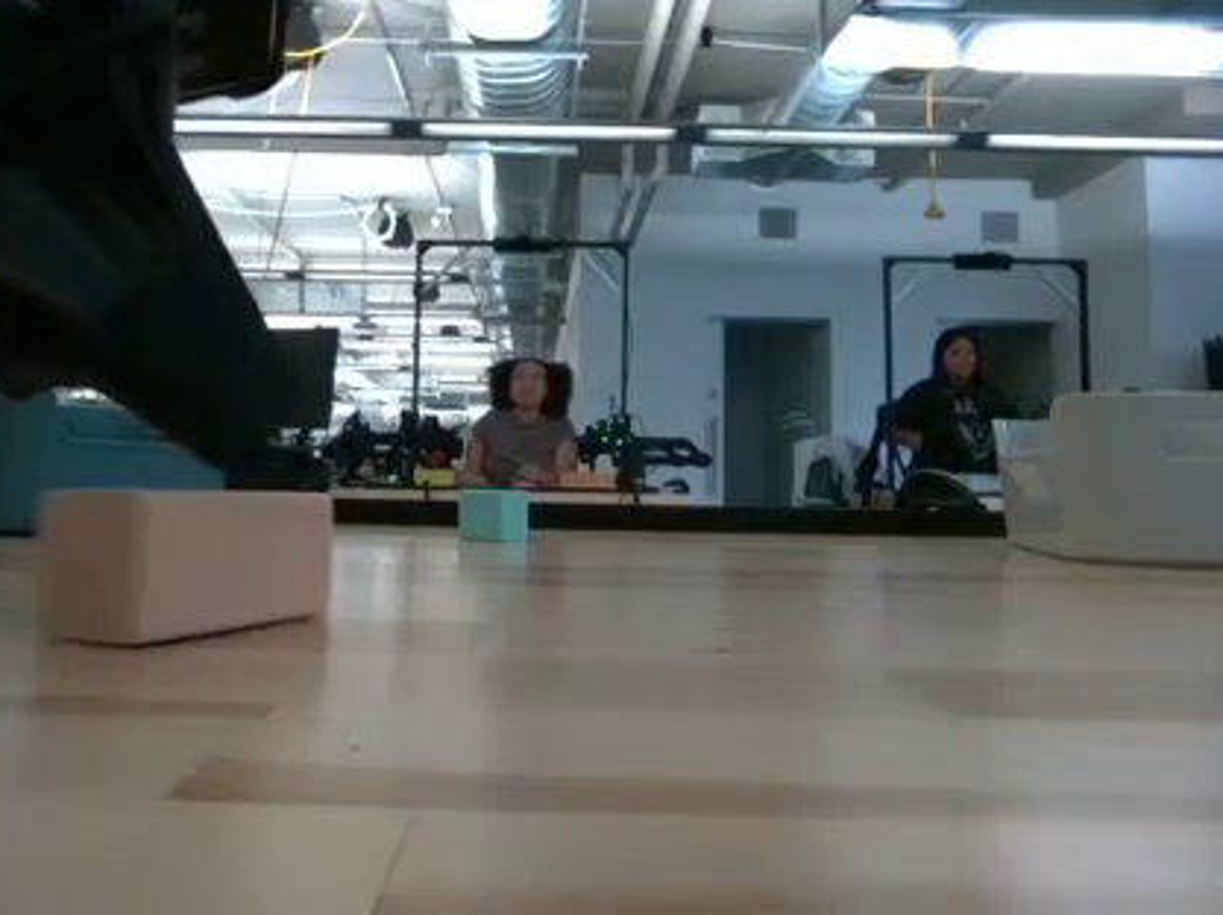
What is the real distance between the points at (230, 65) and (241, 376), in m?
0.115
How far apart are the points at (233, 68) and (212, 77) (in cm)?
0.6
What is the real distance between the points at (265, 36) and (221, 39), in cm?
1.2
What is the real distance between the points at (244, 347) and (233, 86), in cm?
11.4
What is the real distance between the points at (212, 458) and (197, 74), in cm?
10.2
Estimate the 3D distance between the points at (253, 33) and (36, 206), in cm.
10.2
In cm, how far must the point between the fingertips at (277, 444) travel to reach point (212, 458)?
3.3
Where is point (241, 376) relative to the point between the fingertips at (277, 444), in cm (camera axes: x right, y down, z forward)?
0.2, -1.5, -3.4
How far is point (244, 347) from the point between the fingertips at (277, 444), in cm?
3.9
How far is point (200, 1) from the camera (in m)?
0.228
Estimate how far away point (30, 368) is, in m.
0.240
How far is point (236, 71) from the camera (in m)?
0.260
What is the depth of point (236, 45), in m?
0.249
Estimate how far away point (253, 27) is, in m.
0.246
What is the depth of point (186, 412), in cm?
24.3
